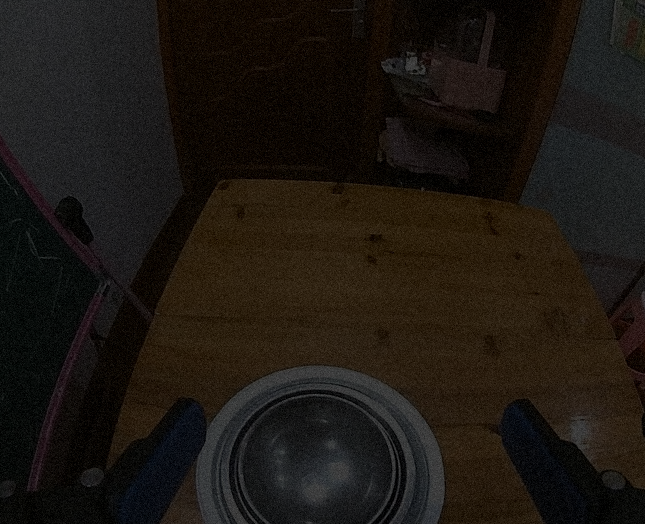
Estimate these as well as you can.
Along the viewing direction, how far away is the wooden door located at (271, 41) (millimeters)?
~1230 mm.
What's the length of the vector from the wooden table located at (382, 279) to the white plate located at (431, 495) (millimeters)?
~287 mm.
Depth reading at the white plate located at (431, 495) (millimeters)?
~259 mm.
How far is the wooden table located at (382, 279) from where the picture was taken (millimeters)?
~480 mm.
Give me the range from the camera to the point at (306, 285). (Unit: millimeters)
~470 mm.
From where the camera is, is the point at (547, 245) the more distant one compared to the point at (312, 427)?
Yes.
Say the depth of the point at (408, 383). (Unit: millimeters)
~365 mm.
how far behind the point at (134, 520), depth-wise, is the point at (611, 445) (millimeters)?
~226 mm.
